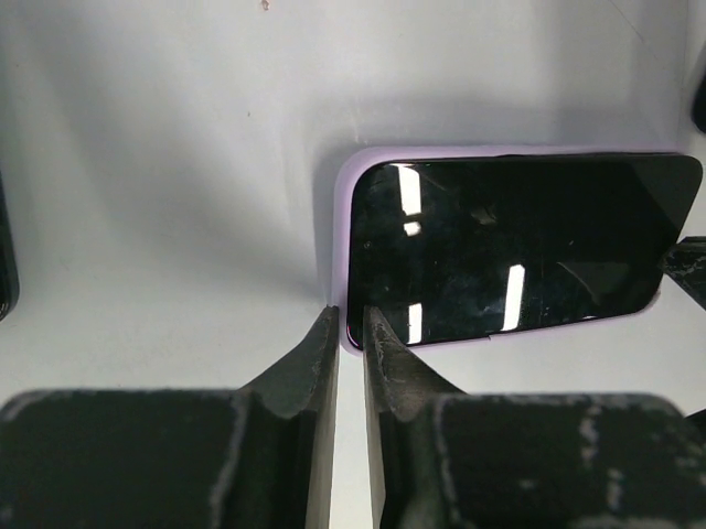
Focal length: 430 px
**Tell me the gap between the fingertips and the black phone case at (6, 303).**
102 mm

